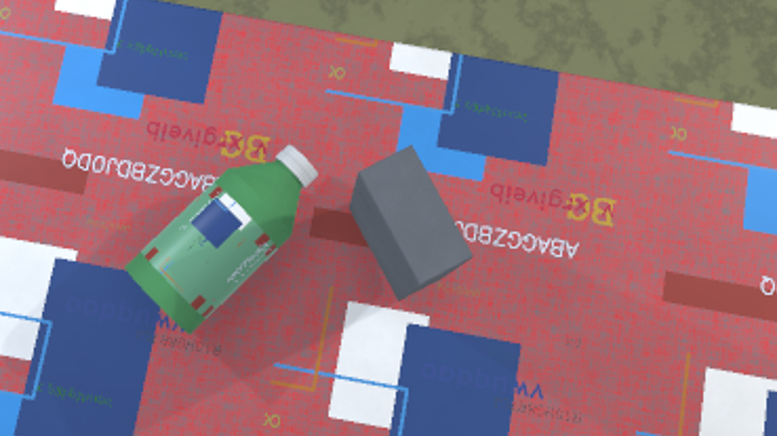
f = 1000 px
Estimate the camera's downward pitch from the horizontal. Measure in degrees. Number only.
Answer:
80
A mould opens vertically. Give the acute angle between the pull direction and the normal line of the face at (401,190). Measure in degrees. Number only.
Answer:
0
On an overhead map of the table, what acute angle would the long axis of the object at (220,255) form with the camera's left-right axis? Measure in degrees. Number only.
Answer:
45
